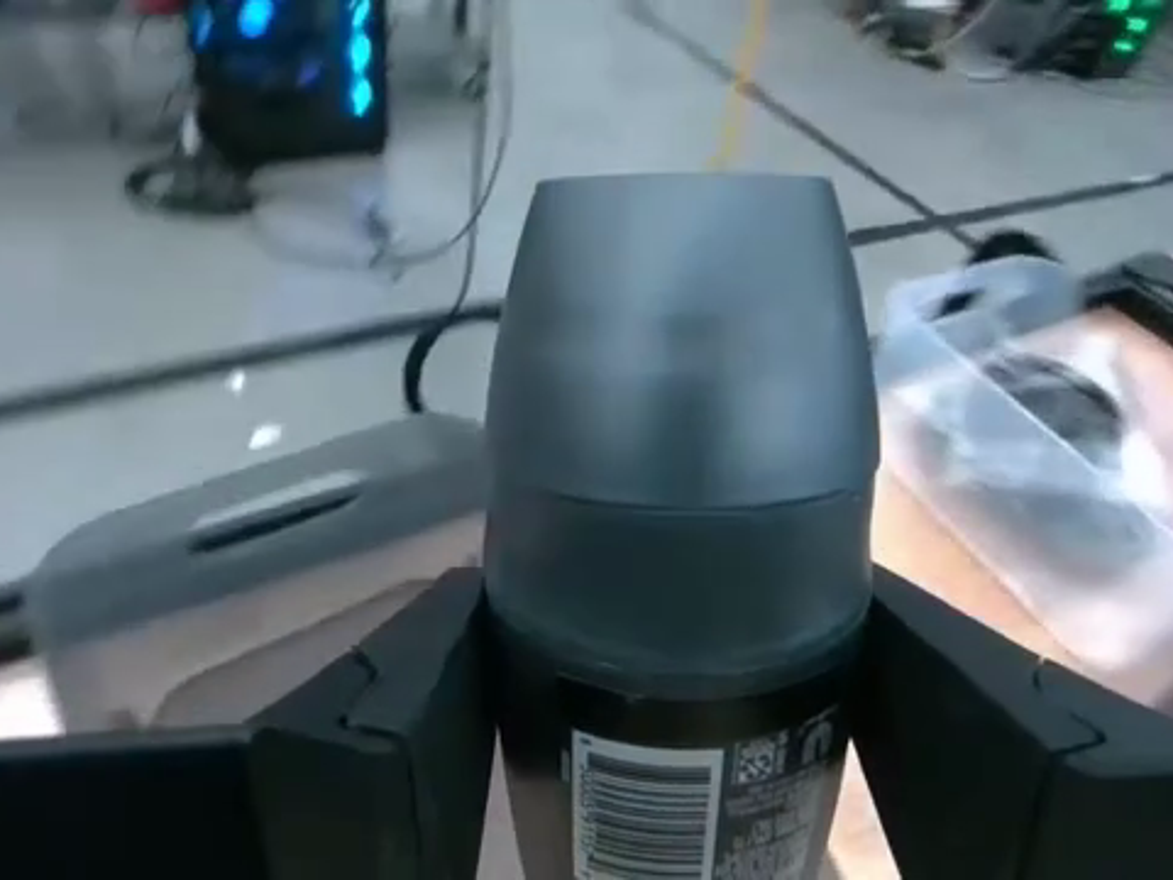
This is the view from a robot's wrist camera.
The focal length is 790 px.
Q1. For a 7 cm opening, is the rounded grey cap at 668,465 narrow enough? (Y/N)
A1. Y.

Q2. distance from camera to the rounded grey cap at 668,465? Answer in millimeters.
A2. About 76 mm.

